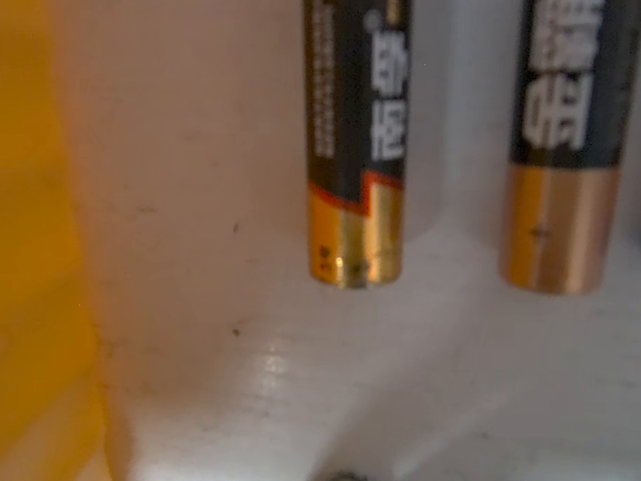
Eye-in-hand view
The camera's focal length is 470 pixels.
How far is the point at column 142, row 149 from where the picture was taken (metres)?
0.077 m

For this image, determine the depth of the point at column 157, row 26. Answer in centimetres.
7.1 cm

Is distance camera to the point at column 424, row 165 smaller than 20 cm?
yes

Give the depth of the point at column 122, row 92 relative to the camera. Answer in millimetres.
75 mm

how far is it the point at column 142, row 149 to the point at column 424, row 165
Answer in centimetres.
4.4 cm

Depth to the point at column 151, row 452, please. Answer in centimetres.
9.5 cm

